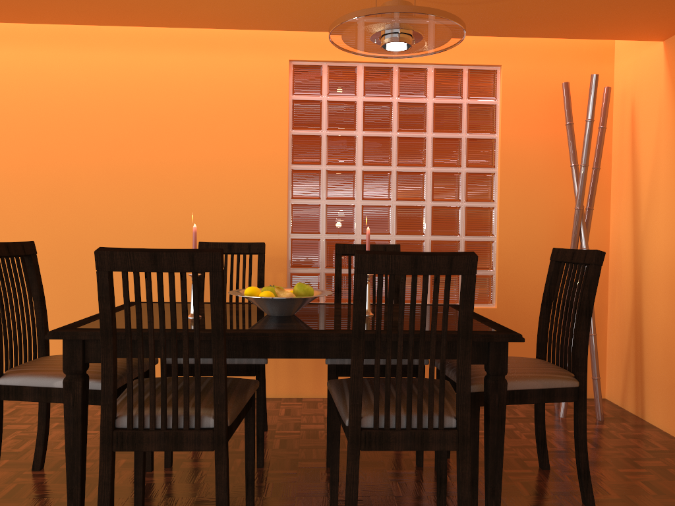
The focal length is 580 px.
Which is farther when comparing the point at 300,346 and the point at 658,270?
the point at 658,270

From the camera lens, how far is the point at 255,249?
247 centimetres

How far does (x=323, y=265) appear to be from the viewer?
2.99 meters

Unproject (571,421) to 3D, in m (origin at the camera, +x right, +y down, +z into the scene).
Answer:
(1.07, 0.77, 2.67)

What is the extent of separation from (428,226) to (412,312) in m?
1.71

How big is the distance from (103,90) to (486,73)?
193 cm

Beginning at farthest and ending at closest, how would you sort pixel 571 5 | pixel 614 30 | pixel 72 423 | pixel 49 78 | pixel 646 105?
pixel 49 78
pixel 646 105
pixel 614 30
pixel 571 5
pixel 72 423

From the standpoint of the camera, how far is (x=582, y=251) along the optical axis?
1.91 metres

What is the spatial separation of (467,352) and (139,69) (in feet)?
7.59

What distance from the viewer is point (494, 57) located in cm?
298

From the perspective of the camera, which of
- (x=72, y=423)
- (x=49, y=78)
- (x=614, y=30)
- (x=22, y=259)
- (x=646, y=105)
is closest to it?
(x=72, y=423)

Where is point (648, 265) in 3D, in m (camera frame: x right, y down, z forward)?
(1.43, 0.06, 2.68)

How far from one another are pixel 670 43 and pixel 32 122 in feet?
9.81

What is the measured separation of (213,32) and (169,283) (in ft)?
6.57

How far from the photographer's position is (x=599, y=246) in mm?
3037

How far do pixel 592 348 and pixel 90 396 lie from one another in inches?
84.5

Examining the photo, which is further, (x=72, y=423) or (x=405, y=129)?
(x=405, y=129)

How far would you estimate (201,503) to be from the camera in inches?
71.3

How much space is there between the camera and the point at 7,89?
289 cm

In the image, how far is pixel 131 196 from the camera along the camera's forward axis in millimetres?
2929

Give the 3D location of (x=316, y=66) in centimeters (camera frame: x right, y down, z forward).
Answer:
(-11, -95, 296)

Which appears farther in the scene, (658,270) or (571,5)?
(658,270)

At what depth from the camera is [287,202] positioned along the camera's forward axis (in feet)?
9.74
